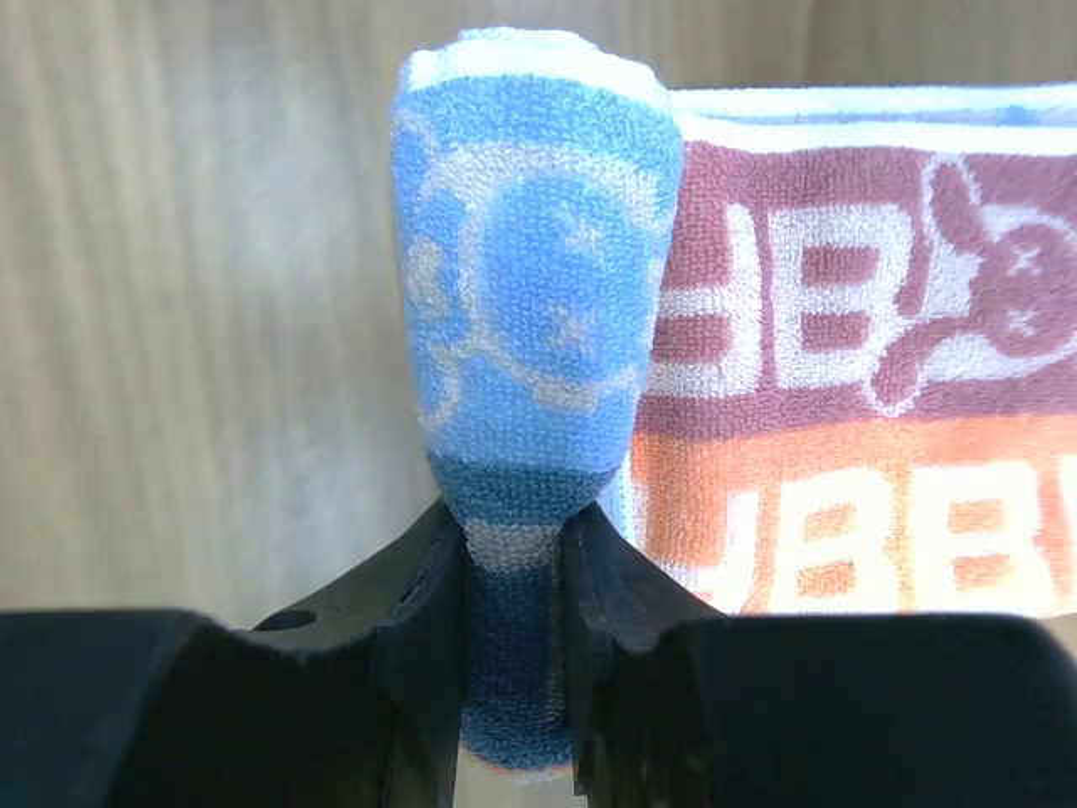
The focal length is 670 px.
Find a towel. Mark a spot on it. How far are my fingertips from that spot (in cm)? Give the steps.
Where the fingertips would meet: at (518, 495), depth: about 14.9 cm
Towel: at (541, 150), depth: about 10.3 cm
Forward = object depth - fingertip depth = 10.3 - 14.9 = -4.6 cm
Right of the fingertips: about 0.5 cm
Down from the fingertips: about -5.9 cm
Total distance = sqrt(forward^2 + right^2 + down^2) = sqrt((-4.6)^2 + 0.5^2 + (-5.9)^2) = 7.5 cm
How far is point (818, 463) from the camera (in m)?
0.165
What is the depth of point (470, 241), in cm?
10.7
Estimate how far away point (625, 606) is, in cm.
7.9
